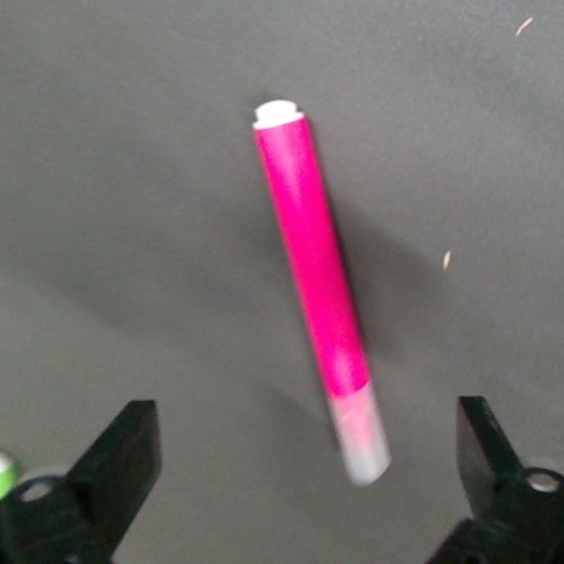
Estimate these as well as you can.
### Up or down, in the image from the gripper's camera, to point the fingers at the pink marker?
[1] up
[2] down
1

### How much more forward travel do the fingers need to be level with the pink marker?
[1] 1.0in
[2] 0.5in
2

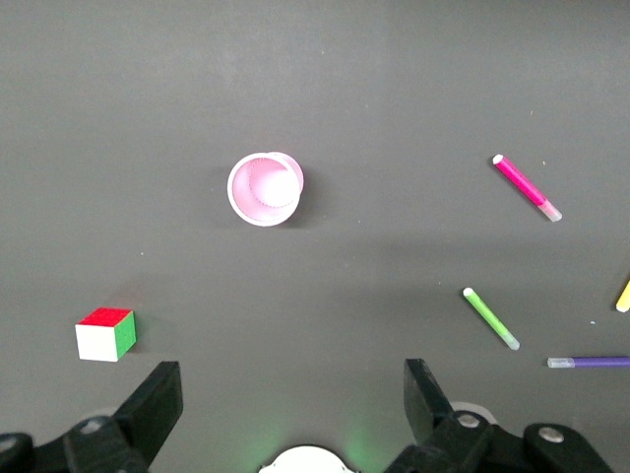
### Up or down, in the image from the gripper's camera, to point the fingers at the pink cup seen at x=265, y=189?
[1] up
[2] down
1

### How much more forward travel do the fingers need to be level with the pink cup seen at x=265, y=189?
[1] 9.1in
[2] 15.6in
2

